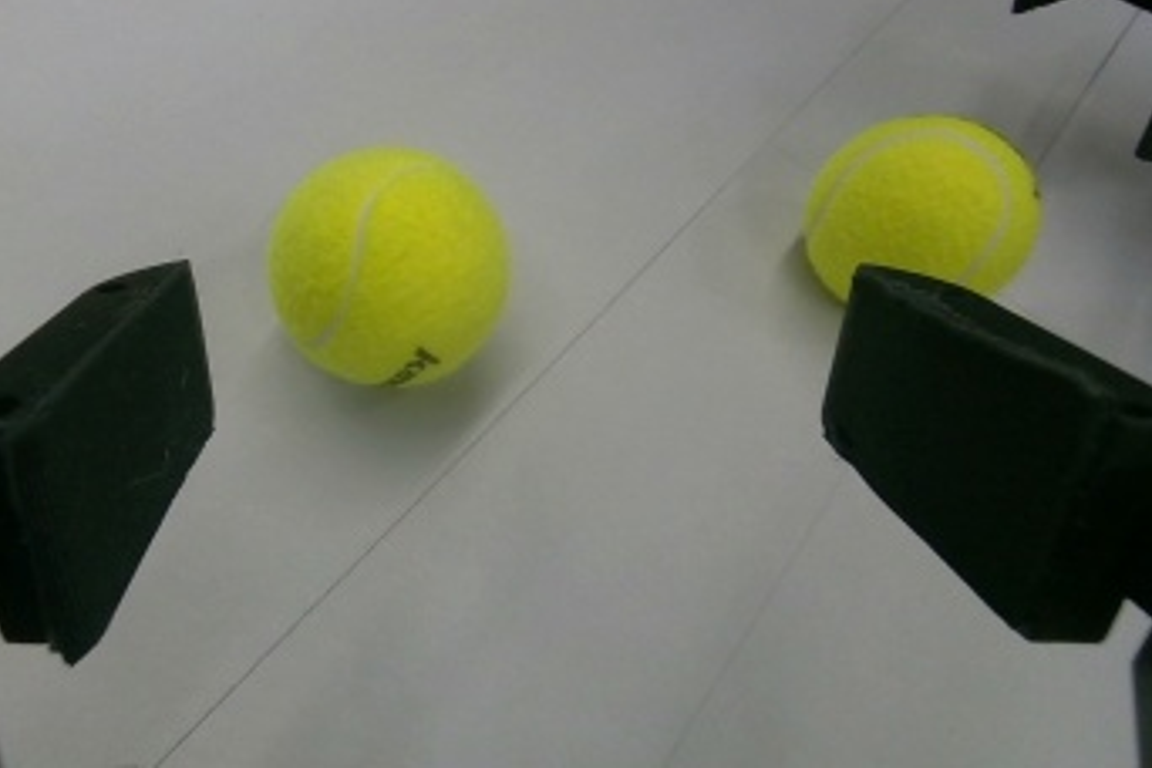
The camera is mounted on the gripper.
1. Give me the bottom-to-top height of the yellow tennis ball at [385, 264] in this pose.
6.4 cm.
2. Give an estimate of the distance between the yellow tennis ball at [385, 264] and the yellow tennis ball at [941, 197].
16.6 cm.
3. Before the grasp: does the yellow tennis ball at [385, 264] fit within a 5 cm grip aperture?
No.
